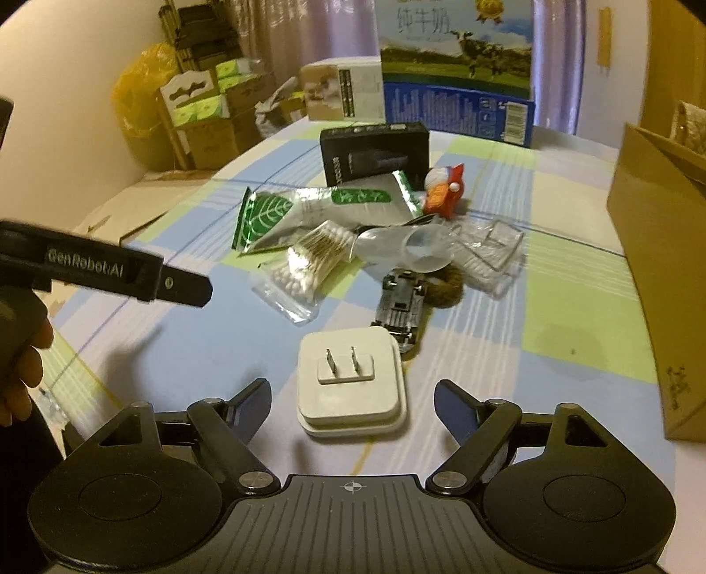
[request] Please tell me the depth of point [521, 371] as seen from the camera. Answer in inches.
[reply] around 8 inches
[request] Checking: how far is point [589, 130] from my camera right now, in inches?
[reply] around 37 inches
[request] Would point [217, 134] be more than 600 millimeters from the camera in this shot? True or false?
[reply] true
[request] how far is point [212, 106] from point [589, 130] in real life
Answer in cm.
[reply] around 147 centimeters
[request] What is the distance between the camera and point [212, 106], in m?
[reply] around 0.99 meters
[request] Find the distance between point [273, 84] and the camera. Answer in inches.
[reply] around 49 inches
